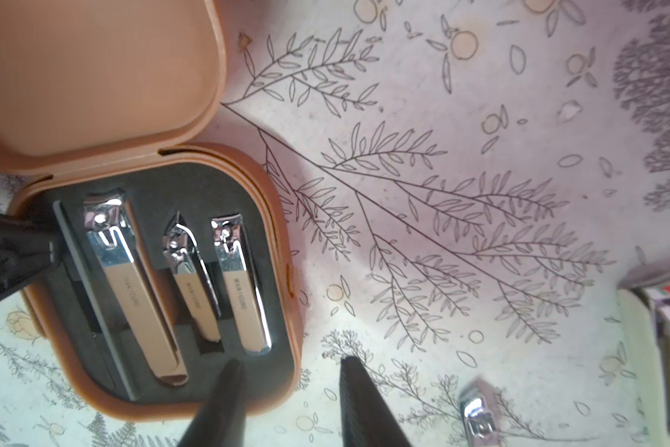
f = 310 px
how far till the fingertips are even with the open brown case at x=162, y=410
2.5 cm
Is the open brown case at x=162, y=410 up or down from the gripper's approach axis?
down
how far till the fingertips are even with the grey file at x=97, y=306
3.4 cm
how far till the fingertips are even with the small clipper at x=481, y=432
1.4 cm
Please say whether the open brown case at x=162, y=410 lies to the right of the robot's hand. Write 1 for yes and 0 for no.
0
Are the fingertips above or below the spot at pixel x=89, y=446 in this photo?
above
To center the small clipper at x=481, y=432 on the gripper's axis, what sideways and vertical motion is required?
8.1 cm to the right and 5.0 cm down
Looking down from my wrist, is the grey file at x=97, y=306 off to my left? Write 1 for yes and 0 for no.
1
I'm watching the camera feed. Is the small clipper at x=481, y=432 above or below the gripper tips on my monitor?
below
